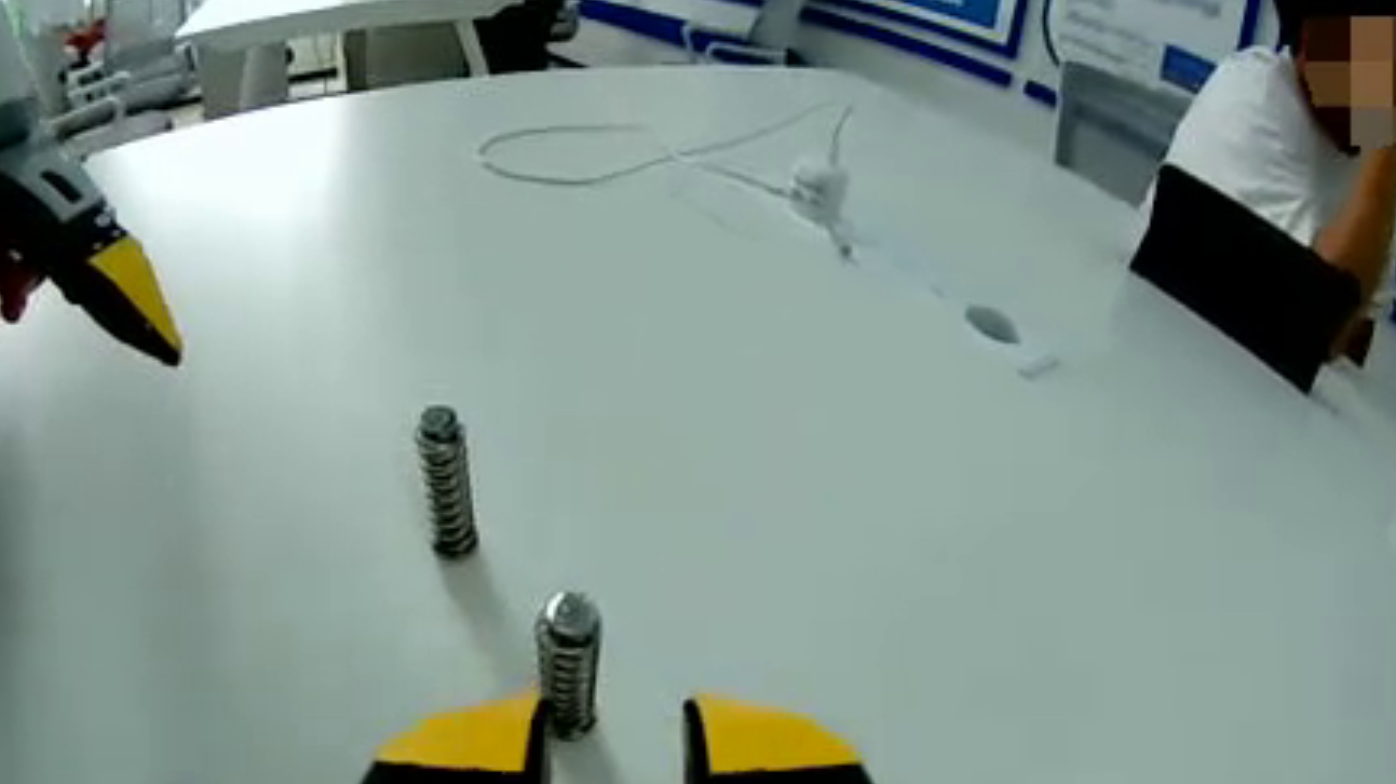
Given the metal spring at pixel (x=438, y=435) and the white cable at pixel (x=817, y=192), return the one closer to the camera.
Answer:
the metal spring
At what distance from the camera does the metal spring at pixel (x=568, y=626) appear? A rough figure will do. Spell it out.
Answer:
fourteen centimetres
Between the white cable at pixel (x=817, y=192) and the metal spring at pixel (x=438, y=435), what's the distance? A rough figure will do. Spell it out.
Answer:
thirty-seven centimetres
